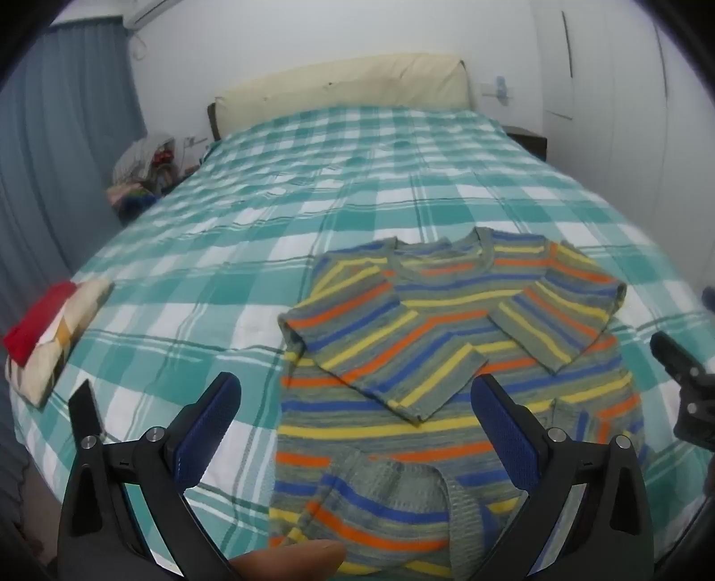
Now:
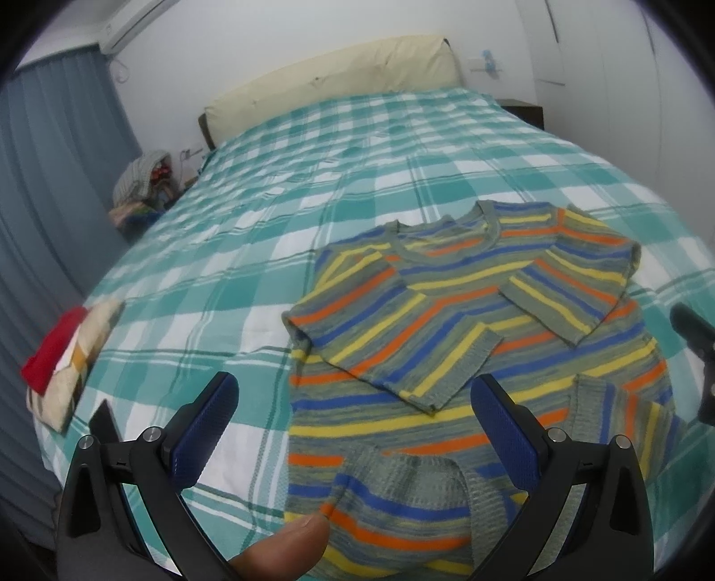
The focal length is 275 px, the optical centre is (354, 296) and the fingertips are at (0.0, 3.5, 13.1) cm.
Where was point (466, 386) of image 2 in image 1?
[451, 401]
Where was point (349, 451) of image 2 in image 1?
[336, 453]
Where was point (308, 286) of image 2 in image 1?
[304, 291]
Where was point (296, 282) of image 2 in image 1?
[292, 286]
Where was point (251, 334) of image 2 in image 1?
[244, 331]
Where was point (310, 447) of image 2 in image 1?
[298, 447]
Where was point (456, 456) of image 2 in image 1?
[438, 465]
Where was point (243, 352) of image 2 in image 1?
[234, 349]
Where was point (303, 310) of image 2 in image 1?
[299, 314]
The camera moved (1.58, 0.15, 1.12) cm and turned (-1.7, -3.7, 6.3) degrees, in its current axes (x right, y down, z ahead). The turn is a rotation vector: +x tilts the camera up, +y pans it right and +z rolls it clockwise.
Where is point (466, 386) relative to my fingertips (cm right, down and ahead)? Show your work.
Match in image 1: (451, 401)
Lens distortion: significant, but it mostly cancels in the depth
Corrected for the turn = (451, 401) rotated by (1.7, 3.7, -6.3) degrees = (481, 382)
Shift in x = 481 - 466 = 15 px
Pixels from centre = 481 - 354 = 127 px
Depth = (focal length * move right - pixels from centre * move ahead) / shift = (275 * 1.58 - 127 * 1.12) / 15 = (434.5 - 142.24) / 15 = 292.26 / 15 = 19.5 cm
Right of the camera ~ 8.8 cm
Down from the camera ~ 7.0 cm
Offset = (right, down, depth) - fingertips = (8.8, 7.0, 19.5) - (0.0, 3.5, 13.1) = (8.8, 3.5, 6.4) cm
Between the fingers? no
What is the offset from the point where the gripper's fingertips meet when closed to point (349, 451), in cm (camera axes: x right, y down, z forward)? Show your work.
Match in image 1: (336, 453)
Lens distortion: significant, but it mostly cancels in the depth
Corrected for the turn = (336, 453) rotated by (1.7, 3.7, -6.3) degrees = (370, 442)
Shift in x = 370 - 349 = 21 px
Pixels from centre = 370 - 354 = 16 px
Depth = (focal length * move right - pixels from centre * move ahead) / shift = (275 * 1.58 - 16 * 1.12) / 21 = (434.5 - 17.92) / 21 = 416.58 / 21 = 19.8 cm
Right of the camera ~ -0.4 cm
Down from the camera ~ 12.6 cm
Offset = (right, down, depth) - fingertips = (-0.4, 12.6, 19.8) - (0.0, 3.5, 13.1) = (-0.4, 9.1, 6.7) cm
Between the fingers? no
